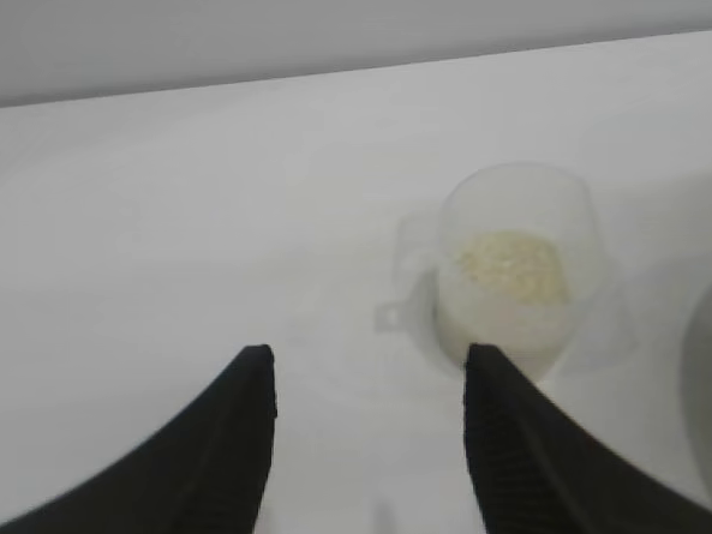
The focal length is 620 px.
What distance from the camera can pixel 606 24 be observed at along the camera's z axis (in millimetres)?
450

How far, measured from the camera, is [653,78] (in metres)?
0.42

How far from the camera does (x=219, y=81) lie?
1.471ft

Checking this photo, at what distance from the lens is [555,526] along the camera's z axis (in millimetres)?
73

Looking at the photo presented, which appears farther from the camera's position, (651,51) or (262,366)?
(651,51)

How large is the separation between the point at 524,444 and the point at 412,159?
309mm

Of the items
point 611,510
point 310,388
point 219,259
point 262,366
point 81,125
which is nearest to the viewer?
point 611,510

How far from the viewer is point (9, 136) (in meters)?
0.41

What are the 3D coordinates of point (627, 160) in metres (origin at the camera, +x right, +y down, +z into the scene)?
(0.165, -0.065, 0.373)

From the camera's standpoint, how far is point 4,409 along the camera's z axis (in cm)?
29.3

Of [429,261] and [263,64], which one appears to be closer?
[429,261]

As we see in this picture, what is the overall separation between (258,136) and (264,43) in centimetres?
7.5

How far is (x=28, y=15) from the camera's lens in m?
0.39

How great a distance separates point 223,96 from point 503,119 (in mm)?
189

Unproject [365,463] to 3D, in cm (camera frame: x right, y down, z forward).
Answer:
(0.4, 8.5, 27.1)

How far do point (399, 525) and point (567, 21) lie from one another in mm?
367

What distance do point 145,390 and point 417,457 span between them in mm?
129

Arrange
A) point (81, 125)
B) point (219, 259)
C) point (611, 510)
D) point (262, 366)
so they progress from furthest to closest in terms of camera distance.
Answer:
1. point (81, 125)
2. point (219, 259)
3. point (262, 366)
4. point (611, 510)

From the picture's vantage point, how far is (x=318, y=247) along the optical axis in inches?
13.49

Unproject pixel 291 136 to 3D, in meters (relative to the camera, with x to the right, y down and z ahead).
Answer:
(-0.042, -0.085, 0.398)

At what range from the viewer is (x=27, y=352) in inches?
12.22

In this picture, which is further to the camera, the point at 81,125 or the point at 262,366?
the point at 81,125

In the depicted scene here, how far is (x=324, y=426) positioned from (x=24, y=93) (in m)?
0.33
